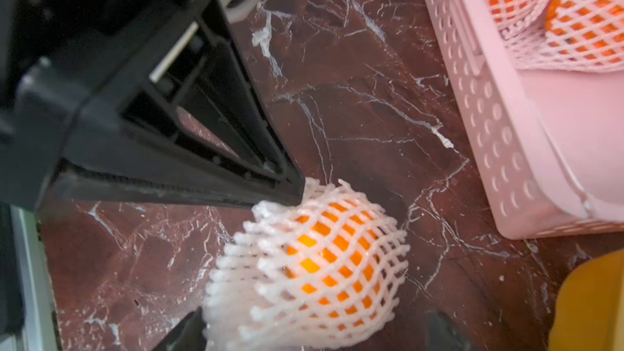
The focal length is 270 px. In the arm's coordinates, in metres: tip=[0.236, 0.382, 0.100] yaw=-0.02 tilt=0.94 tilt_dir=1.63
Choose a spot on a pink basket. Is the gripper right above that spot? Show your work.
Pink basket: at (593, 148)
Where the gripper would land: (316, 325)
Gap right in the picture ≈ 0.188 m
Gap up in the picture ≈ 0.104 m
Picture right, in the arm's axes = (cos(yaw), sin(yaw)) = (cos(-0.02), sin(-0.02)) = (1.000, -0.020)
Picture up, in the arm's axes = (-sin(yaw), cos(yaw)) = (0.020, 1.000)
Move = gap right * picture right + gap up * picture up = 0.188 * (1.000, -0.020) + 0.104 * (0.020, 1.000) = (0.190, 0.100) m
Goal = tip + move = (0.236, 0.382) + (0.190, 0.100) = (0.426, 0.482) m
Distance to move = sqrt(0.190^2 + 0.100^2) = 0.215 m
Lined up (within 0.02 m)? 0.215 >= 0.02, so no
